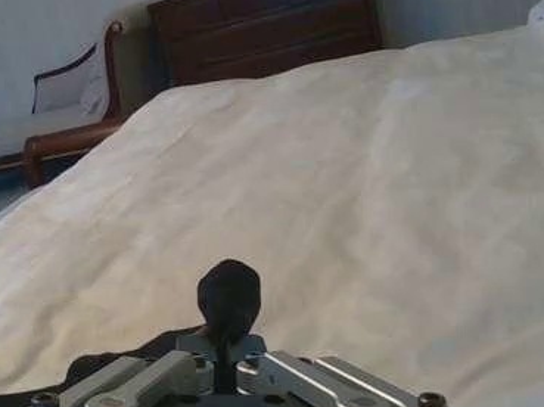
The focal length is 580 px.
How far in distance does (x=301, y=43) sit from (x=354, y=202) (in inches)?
97.68

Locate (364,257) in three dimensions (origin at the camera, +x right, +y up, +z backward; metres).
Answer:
(0.088, -0.052, -0.572)

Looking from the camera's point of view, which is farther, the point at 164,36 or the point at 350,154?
the point at 164,36

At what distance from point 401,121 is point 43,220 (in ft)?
1.89

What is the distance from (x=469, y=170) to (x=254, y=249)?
25.5 centimetres

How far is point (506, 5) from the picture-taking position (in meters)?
3.23

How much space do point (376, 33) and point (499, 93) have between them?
7.116 ft

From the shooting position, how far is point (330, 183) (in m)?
0.74

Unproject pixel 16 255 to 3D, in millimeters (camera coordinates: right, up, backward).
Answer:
(-353, -73, -760)

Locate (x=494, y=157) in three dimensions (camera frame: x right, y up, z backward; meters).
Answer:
(0.248, 0.052, -0.690)

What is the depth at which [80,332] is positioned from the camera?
0.56m

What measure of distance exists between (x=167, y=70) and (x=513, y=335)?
3332 millimetres

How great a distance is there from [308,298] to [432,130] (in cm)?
37.9

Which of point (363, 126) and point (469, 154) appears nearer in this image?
point (469, 154)

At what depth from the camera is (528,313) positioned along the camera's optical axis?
1.481 feet

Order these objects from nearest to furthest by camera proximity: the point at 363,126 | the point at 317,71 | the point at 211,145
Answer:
the point at 363,126
the point at 211,145
the point at 317,71

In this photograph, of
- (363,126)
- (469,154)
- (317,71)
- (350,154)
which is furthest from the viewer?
(317,71)

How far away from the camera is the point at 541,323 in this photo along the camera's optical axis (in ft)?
1.44

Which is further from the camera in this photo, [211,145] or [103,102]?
[103,102]

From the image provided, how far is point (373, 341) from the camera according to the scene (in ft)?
1.51

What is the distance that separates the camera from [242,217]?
712mm

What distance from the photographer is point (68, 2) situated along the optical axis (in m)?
3.65

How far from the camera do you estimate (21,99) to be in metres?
4.01
